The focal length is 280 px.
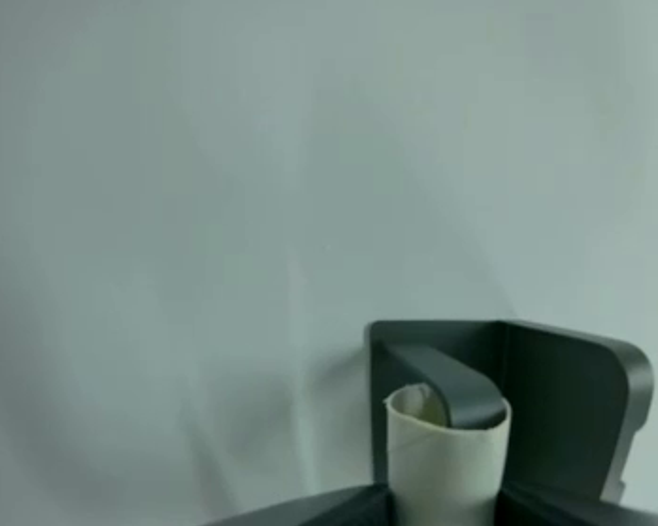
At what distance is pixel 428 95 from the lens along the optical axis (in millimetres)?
135

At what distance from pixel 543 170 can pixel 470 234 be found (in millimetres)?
61

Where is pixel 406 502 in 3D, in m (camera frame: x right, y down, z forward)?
(0.019, 0.072, 0.065)

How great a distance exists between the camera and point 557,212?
0.125 metres

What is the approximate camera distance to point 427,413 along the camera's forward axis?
0.261ft

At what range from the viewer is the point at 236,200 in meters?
0.134

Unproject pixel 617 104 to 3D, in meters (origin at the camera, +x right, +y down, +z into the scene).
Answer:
(0.182, -0.132, 0.131)

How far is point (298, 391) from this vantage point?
0.123 meters

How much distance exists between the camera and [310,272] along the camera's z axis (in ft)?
0.421

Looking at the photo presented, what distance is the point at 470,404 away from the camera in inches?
2.88

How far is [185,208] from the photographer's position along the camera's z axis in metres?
0.135

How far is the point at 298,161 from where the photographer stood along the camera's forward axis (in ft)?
0.440

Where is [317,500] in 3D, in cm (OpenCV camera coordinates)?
(-0.8, 6.5, 6.5)

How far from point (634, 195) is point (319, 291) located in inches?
8.21

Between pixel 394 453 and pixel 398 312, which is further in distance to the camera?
pixel 398 312

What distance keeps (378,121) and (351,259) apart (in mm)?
66

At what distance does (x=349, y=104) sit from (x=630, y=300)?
0.202 metres

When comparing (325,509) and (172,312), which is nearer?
(325,509)

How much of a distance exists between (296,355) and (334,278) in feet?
0.123
